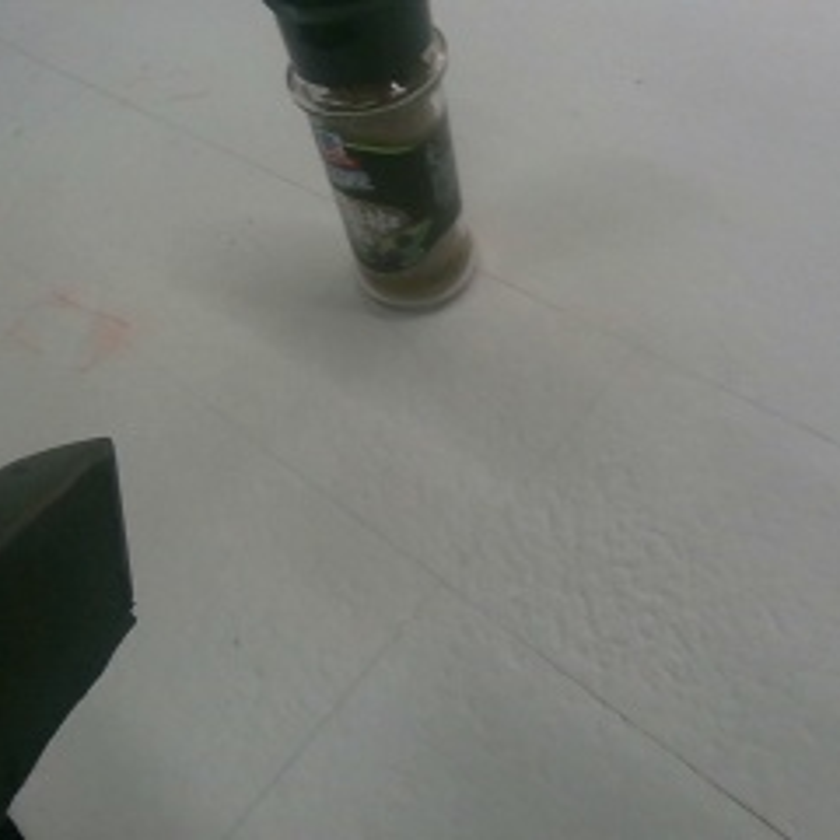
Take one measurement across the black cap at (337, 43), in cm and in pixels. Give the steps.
Real span ≈ 3.3 cm
Opposite edges: (288, 43), (428, 43)
Span in pixels = 428 - 288 = 140 px
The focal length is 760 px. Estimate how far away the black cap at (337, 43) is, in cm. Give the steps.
Depth = focal length × real span / span in pixels = 760 × 3.3 / 140 = 17.9 cm
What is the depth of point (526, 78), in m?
0.314
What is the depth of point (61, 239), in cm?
30.3
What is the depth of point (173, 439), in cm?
23.8
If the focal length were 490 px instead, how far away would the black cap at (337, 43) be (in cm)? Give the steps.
Depth = focal length × real span / span in pixels = 490 × 3.3 / 140 = 11.6 cm
